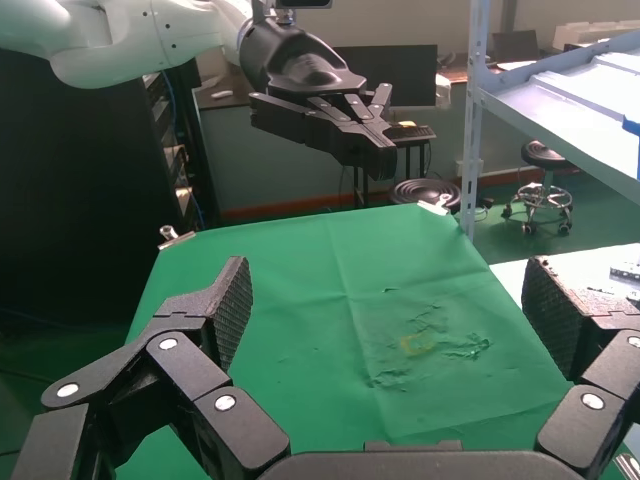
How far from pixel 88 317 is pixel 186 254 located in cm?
153.1

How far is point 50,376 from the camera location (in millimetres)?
1928

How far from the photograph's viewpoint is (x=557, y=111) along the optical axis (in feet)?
1.892

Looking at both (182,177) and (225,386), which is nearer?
(225,386)

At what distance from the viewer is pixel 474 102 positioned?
0.705 m

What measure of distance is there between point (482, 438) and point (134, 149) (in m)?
1.728

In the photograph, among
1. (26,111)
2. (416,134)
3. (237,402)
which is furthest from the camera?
(416,134)

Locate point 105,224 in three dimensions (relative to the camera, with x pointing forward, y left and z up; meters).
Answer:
(1.944, 0.903, 0.065)

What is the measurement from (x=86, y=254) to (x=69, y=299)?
25.5 centimetres

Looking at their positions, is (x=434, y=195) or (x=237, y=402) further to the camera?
(x=434, y=195)

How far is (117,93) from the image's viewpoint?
1713mm

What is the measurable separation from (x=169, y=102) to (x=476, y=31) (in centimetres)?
197.3

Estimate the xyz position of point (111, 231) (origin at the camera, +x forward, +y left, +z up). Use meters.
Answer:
(1.964, 0.887, 0.036)

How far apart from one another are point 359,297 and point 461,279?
0.179 m

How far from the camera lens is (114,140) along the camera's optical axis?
1.790 metres

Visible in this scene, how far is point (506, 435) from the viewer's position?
18.67 inches

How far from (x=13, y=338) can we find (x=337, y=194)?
6.312 ft

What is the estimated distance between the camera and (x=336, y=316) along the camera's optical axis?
2.250ft

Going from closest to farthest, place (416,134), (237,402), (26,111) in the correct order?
(237,402)
(26,111)
(416,134)

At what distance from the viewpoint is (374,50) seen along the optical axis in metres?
2.290

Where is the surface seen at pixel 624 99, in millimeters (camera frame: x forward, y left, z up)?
(549, -411, 191)

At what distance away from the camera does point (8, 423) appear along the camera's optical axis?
1.768 m
